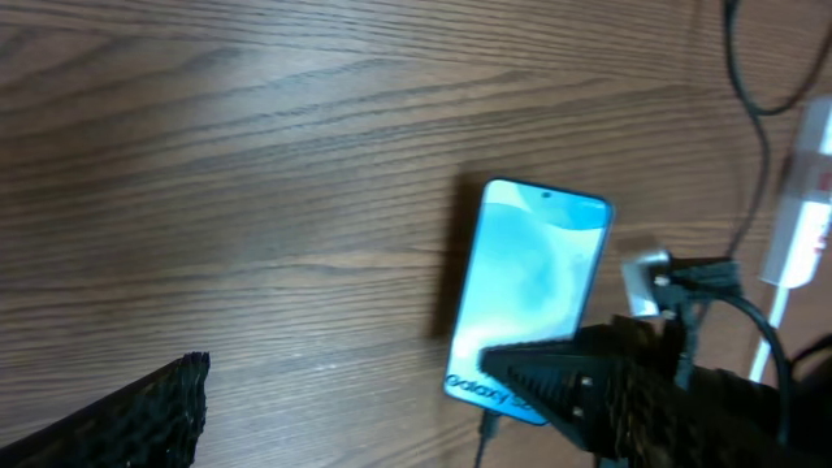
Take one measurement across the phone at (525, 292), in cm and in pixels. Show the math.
Physical size ≈ 15.8 cm
Edge pixels: (496, 411), (552, 187)
Size in pixels = √((552 − 496)² + (411 − 187)²) = 231 px
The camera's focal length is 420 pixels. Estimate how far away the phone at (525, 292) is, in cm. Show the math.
Distance from the camera = focal length × physical size ÷ size in pixels = 420 × 15.8 ÷ 231 = 28.7 cm
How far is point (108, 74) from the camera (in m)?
0.20
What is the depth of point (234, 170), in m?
0.24
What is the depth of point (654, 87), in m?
0.34
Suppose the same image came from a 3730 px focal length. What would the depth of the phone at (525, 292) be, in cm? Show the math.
Distance from the camera = focal length × physical size ÷ size in pixels = 3730 × 15.8 ÷ 231 = 255.1 cm
